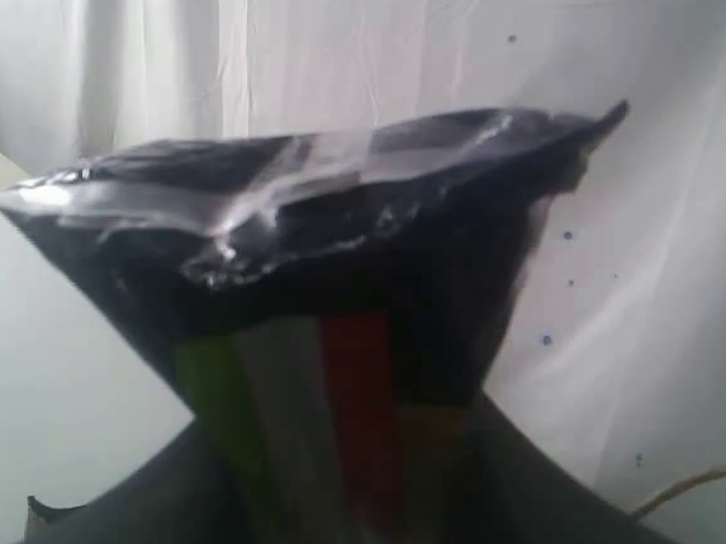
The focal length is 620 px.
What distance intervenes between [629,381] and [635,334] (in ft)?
0.139

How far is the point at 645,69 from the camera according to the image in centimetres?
40.8

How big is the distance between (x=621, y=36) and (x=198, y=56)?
0.460 m

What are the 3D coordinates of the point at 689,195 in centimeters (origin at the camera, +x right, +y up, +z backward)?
(23.3, 5.5, -45.2)

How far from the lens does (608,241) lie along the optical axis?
20.45 inches

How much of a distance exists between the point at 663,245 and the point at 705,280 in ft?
0.126

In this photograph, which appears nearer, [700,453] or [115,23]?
[700,453]

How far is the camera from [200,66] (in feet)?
2.274

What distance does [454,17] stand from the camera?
1.576 ft

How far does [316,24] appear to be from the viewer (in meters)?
0.579

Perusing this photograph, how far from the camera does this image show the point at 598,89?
17.19 inches

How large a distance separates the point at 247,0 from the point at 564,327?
44.6 centimetres

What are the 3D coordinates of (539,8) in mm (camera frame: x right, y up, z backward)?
(123, 184, -434)

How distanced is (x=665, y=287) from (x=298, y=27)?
0.401 m

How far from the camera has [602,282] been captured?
538mm

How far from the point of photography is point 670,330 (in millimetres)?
504

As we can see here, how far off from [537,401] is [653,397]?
116 mm

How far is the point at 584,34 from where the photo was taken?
422 millimetres

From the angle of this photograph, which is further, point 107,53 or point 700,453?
point 107,53

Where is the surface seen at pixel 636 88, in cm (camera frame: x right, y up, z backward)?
(18.3, 12.3, -42.0)

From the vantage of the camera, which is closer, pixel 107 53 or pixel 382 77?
pixel 382 77
